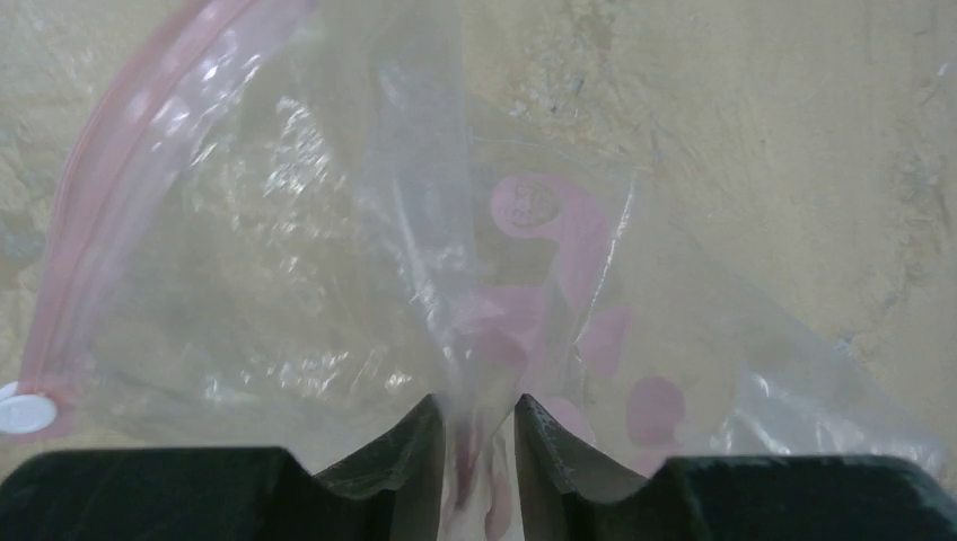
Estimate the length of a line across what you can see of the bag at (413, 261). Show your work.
Actual size ≈ 42.3 cm
Edges: (58, 185), (837, 353)
Apparent size = √((837 − 58)² + (353 − 185)²) = 797 px
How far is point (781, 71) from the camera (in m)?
0.26
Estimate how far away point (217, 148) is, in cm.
21.5
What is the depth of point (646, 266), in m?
0.27
